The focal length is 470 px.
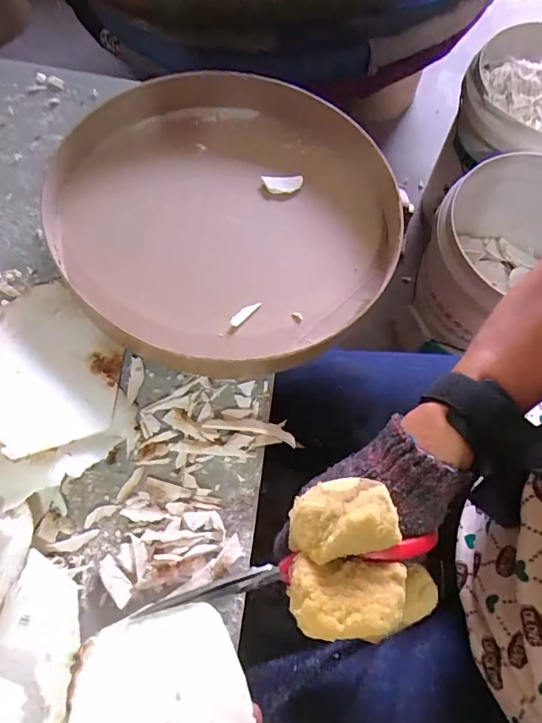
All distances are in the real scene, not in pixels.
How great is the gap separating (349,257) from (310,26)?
0.453 m

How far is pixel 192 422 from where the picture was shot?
0.370 m

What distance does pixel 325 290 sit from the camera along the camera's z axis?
1.385ft

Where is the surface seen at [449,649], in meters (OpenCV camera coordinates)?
(0.139, 0.224, 0.366)

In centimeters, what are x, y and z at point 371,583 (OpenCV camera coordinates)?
(5.2, 11.3, 24.1)

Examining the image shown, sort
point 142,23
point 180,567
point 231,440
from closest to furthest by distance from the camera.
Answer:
point 180,567 → point 231,440 → point 142,23

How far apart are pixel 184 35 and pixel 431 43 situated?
0.397 metres

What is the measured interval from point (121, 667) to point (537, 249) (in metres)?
0.880

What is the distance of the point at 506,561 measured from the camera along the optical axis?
11.70 inches

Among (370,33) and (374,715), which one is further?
(370,33)

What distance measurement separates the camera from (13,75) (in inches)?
19.66

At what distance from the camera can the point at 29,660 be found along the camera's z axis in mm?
298

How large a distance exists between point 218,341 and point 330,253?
0.136m

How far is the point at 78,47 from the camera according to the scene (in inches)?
46.67

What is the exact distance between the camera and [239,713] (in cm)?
24.8

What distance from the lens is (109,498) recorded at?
1.156ft

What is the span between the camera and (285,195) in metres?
0.459

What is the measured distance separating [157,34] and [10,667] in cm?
86.3

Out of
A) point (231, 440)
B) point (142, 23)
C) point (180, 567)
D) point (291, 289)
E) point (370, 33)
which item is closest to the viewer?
point (180, 567)

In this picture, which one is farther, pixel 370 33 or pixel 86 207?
pixel 370 33

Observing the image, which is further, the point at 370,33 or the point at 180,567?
the point at 370,33

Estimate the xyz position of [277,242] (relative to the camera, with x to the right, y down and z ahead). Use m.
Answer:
(0.006, -0.110, 0.439)

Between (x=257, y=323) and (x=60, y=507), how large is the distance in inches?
8.19
